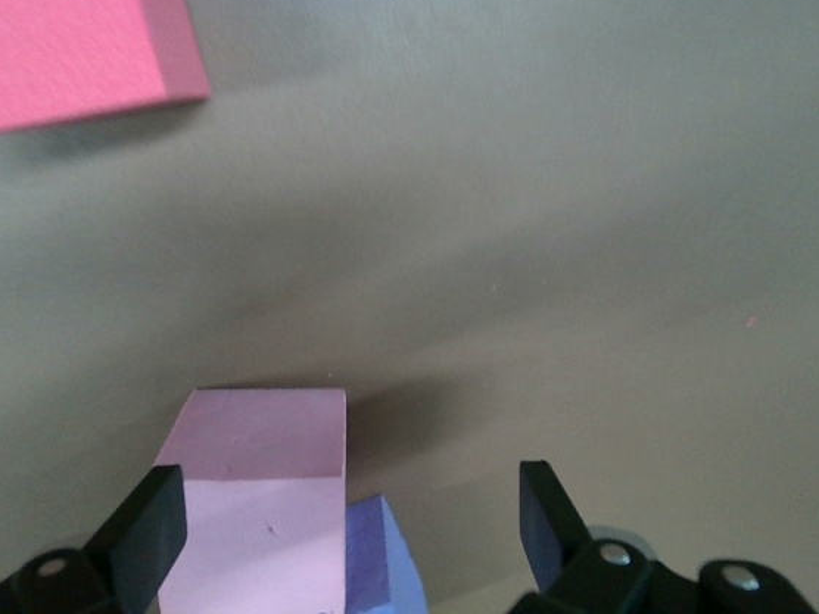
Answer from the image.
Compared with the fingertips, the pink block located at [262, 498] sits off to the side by 30 millimetres to the left.
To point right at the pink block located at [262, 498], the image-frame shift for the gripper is down.
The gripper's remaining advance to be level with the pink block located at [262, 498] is 15 millimetres.
